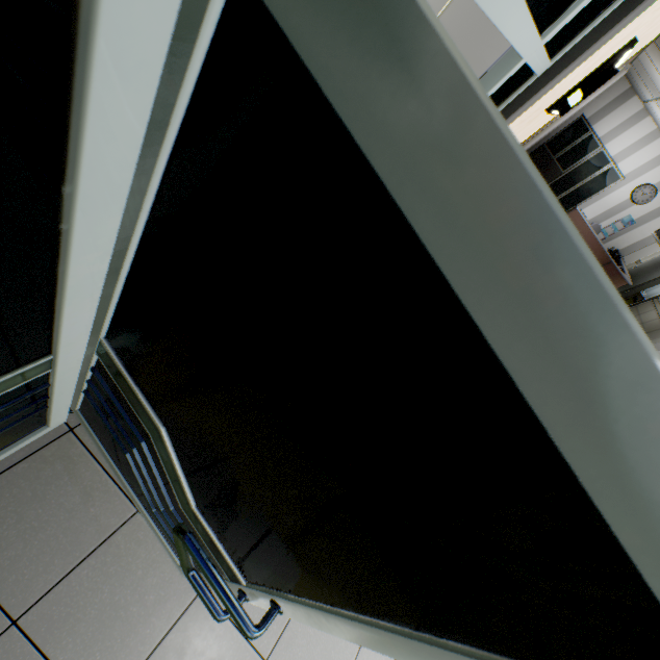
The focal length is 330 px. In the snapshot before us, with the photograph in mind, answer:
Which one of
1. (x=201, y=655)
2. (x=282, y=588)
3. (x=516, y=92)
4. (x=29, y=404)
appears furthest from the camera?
(x=516, y=92)

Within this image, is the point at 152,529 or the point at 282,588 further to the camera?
the point at 152,529

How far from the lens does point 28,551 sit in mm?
1338

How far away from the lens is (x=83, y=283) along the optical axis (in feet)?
2.02

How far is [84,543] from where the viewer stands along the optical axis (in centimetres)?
145

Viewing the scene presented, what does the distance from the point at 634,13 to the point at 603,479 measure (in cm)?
238

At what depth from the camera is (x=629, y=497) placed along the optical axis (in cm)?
28

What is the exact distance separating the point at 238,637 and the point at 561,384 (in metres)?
2.11

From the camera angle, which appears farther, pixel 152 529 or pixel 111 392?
pixel 152 529

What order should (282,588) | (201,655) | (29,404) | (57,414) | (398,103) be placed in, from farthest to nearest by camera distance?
(201,655), (57,414), (29,404), (282,588), (398,103)

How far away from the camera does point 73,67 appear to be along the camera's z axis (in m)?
0.32

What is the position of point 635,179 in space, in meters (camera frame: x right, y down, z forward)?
(8.97, -4.42, 9.82)

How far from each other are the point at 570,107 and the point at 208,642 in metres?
6.40

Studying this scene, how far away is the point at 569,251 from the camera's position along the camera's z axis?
242 millimetres

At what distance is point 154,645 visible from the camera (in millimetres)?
1450

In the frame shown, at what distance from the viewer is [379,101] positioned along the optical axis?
277 mm

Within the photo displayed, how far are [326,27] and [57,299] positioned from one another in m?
0.66

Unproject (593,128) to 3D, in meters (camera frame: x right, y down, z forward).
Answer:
(7.73, -5.90, 9.79)

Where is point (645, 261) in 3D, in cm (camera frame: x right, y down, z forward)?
(1465, -316, 1549)

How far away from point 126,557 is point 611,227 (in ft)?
46.1

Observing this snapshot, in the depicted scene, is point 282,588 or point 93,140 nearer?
point 93,140

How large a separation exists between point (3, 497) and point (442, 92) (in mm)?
1993

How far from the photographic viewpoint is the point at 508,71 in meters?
1.34
